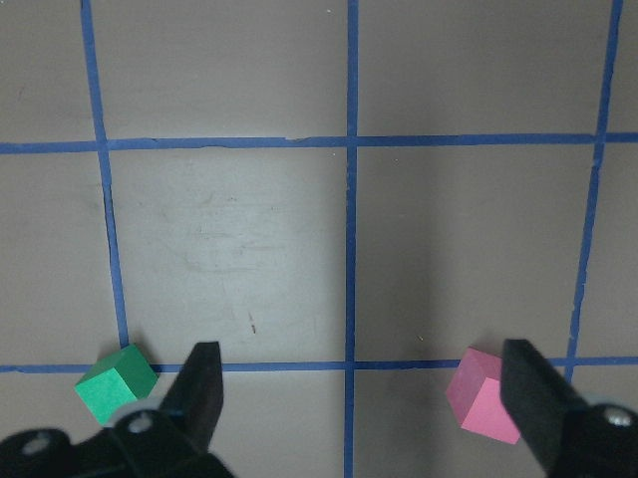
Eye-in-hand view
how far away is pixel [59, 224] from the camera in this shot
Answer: around 46.0 centimeters
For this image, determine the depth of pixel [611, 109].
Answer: around 43.9 centimeters
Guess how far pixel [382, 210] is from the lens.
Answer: around 46.0 centimeters
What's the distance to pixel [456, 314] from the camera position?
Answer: around 48.8 centimeters
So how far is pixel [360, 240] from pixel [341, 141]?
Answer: around 9.9 centimeters
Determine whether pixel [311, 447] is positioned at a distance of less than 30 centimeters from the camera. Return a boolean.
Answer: false
